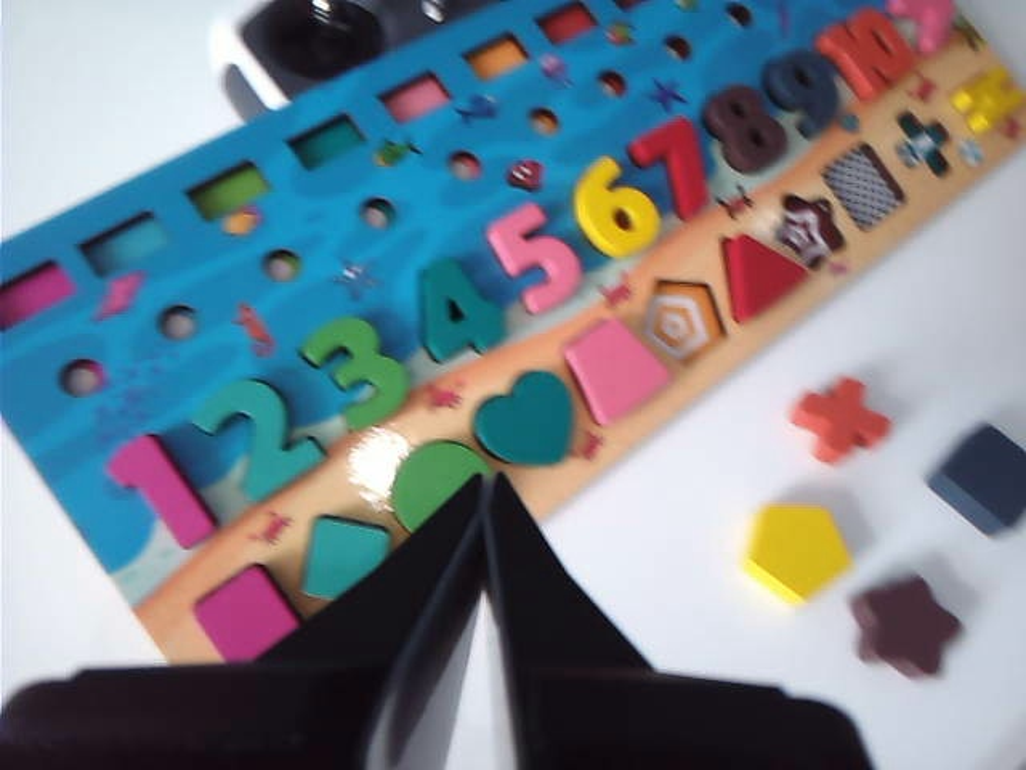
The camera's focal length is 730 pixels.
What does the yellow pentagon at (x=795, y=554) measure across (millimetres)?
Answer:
33
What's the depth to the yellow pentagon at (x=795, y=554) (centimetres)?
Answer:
23.9
